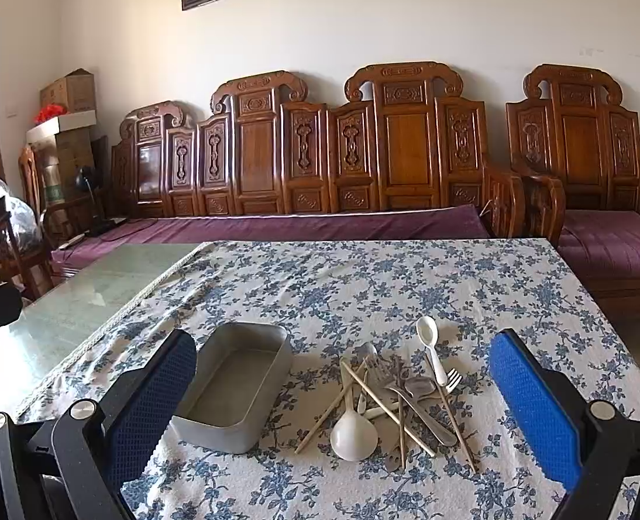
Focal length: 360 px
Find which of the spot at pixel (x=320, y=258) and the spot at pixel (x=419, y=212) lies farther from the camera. spot at pixel (x=419, y=212)
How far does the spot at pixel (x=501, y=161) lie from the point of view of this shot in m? 1.44
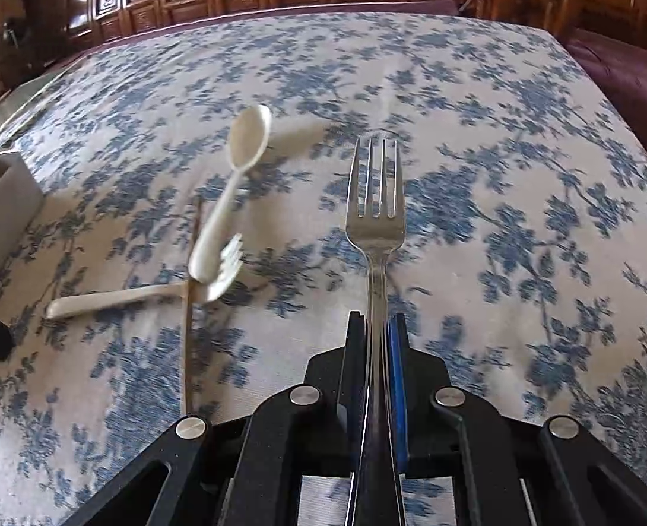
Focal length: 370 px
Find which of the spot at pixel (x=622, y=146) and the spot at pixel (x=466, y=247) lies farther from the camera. spot at pixel (x=622, y=146)
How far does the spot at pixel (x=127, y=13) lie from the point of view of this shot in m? 1.14
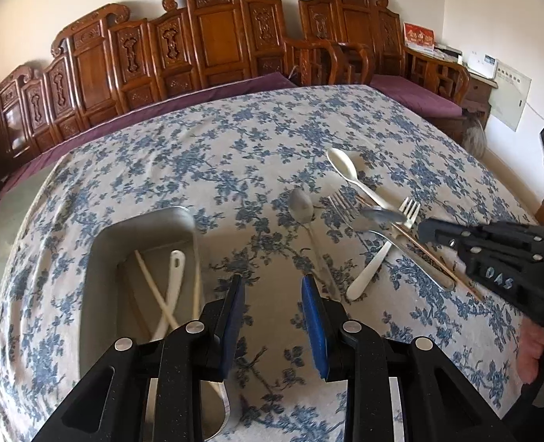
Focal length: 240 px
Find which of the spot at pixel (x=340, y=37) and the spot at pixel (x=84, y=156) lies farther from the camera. spot at pixel (x=340, y=37)
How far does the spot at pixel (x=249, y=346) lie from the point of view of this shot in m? 0.19
